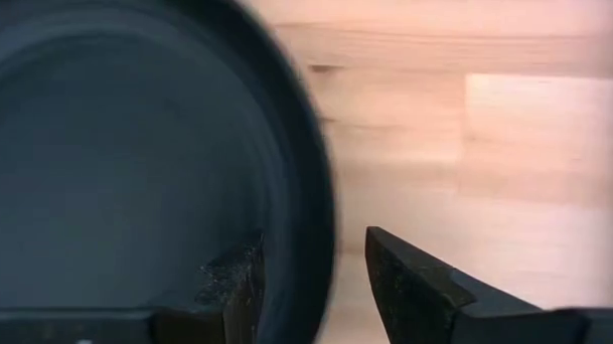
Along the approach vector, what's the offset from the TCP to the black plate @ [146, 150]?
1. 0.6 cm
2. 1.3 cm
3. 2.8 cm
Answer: 3. 2.8 cm
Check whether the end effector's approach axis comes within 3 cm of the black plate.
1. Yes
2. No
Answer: 2. No
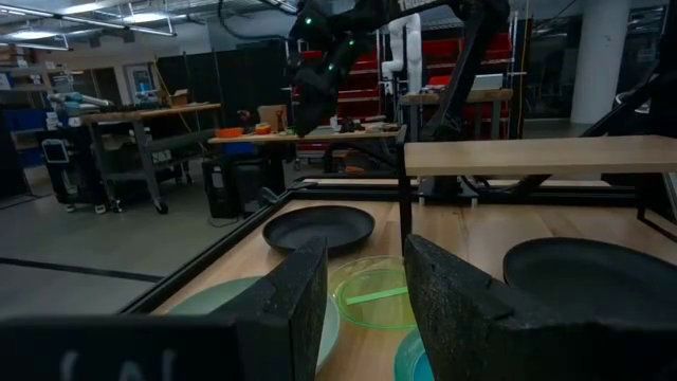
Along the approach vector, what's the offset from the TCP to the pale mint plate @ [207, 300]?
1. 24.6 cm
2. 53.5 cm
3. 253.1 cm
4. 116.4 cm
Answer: 1. 24.6 cm
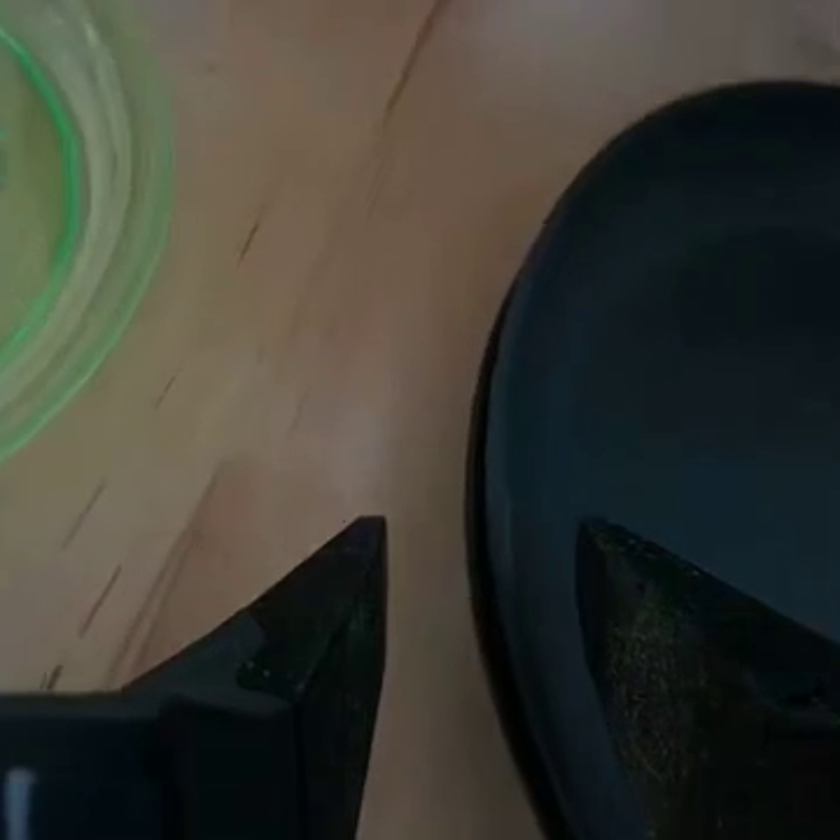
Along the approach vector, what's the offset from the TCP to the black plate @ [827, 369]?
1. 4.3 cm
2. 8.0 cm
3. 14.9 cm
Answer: 2. 8.0 cm
